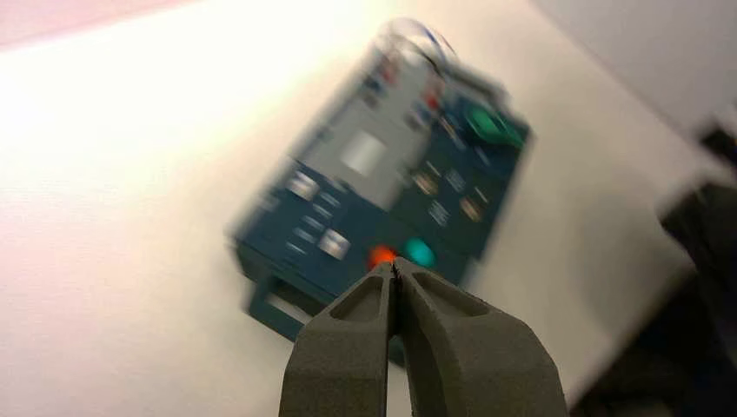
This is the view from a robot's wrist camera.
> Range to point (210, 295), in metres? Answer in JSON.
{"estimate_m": 0.404}
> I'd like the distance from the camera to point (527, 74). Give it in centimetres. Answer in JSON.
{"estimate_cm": 65.8}
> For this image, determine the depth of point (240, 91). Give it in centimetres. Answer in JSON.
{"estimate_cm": 54.7}
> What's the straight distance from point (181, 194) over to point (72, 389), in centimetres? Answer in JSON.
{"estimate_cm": 22.1}
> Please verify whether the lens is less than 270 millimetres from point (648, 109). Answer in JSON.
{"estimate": false}
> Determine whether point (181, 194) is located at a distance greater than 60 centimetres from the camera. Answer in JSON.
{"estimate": false}
